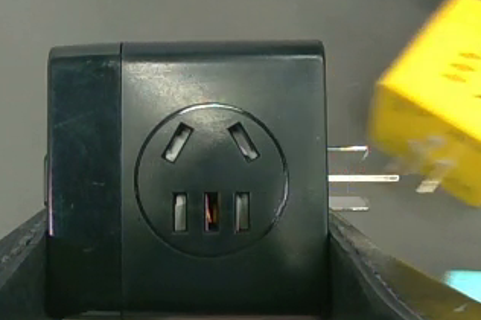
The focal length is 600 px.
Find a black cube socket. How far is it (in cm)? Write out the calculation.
Location: (187, 176)
Edge pixels: (46, 182), (326, 179)
Apparent span = sqrt((326 - 46)^2 + (182 - 179)^2) = 280 px
Physical span ≈ 5.7 cm
Distance = focal length * physical span / apparent span = 600 * 5.7 / 280 = 12.2 cm
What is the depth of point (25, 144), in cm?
33.9
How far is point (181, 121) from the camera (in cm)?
12.1
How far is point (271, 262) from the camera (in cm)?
12.0
